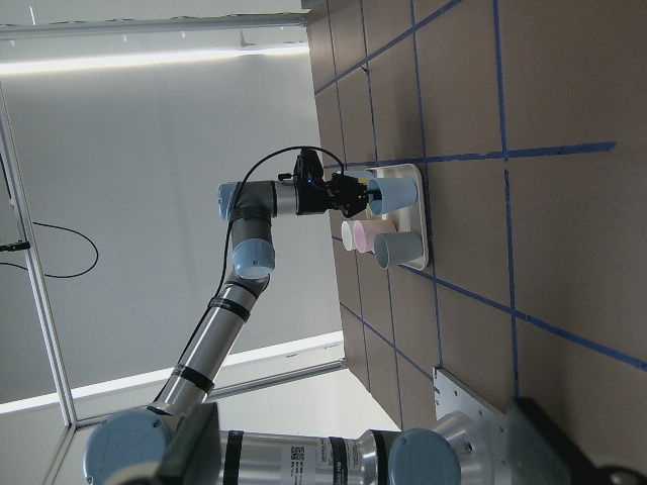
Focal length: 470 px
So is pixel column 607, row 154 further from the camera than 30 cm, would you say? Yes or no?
yes
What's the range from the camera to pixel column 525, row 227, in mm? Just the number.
659
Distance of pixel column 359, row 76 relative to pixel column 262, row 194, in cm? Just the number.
46.1
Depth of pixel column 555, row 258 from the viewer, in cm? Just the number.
61.2
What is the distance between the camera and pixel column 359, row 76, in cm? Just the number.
115.6
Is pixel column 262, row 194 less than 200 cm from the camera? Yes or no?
yes
